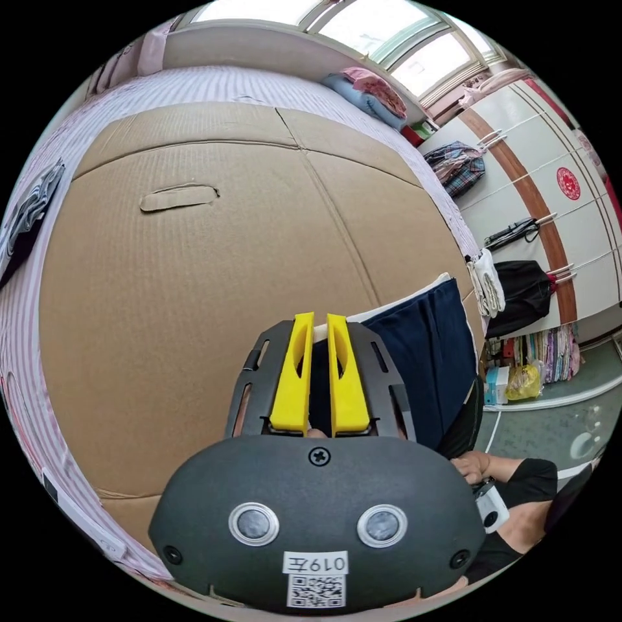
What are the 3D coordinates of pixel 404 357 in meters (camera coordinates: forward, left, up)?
(0.389, -0.214, -0.099)

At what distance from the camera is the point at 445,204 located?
49.06 inches

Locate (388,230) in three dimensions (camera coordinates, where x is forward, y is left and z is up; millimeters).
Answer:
(541, -251, 282)

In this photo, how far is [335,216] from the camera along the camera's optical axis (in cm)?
43.8

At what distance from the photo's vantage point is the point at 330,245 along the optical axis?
1.322ft

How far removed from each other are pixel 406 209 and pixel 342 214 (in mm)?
447

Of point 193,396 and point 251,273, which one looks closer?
point 193,396

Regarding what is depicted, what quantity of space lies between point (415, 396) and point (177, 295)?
0.560 meters

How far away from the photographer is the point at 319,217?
0.411 m

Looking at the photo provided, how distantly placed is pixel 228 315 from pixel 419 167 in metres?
2.083

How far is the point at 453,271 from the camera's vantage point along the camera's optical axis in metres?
0.757

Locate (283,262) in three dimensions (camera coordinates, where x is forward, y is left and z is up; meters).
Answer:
(0.336, 0.056, 0.101)

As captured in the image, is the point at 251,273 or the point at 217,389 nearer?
the point at 217,389

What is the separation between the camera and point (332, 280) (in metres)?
0.380

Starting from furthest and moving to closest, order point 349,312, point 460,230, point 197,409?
point 460,230
point 349,312
point 197,409

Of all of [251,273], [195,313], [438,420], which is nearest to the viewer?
[195,313]

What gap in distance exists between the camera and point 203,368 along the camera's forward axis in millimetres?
233

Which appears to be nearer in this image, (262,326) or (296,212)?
(262,326)

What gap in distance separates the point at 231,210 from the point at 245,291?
17.8 cm

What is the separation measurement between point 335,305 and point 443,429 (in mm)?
577

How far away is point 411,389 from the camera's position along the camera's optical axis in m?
0.396

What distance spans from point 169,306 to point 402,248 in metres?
0.652

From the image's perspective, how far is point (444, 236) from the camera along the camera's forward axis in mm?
847
